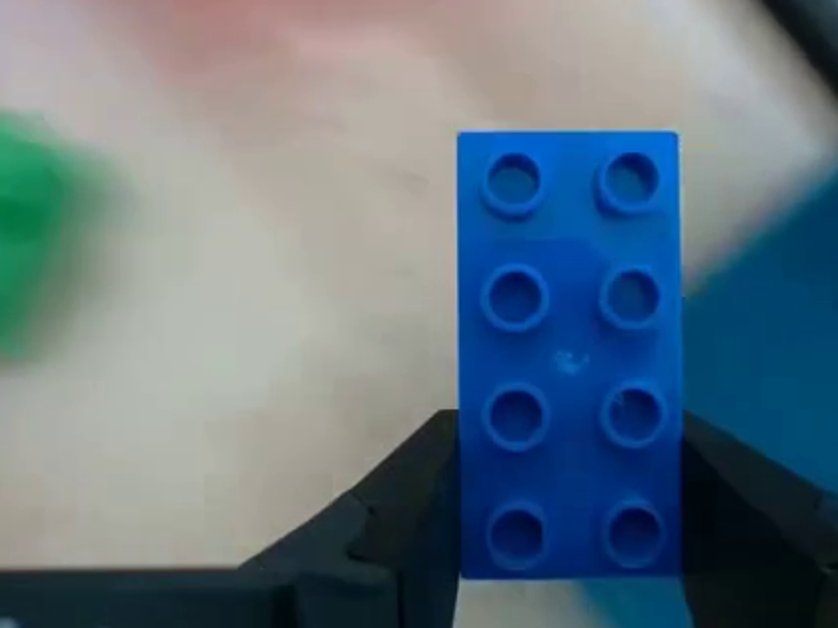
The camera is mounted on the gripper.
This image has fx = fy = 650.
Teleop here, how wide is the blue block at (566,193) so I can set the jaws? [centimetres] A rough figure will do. I'd say 3 centimetres.
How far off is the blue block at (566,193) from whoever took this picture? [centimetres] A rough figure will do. That's 9 centimetres.
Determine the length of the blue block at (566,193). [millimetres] That's around 62 millimetres.
